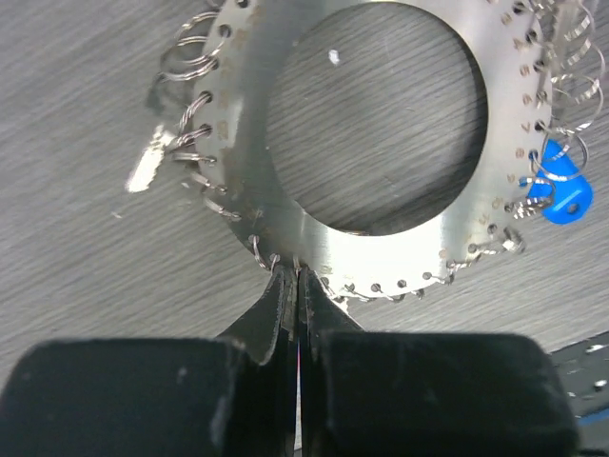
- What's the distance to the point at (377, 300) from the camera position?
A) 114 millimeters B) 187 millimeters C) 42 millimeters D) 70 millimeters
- B
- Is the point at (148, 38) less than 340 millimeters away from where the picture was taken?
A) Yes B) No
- A
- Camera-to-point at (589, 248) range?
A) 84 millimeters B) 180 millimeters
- B
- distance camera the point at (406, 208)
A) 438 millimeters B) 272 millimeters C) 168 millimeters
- C
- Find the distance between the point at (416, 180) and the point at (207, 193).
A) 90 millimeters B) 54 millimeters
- A
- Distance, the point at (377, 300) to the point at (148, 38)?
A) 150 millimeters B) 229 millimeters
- A
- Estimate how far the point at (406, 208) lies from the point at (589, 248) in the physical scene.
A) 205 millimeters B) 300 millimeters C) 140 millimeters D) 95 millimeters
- D
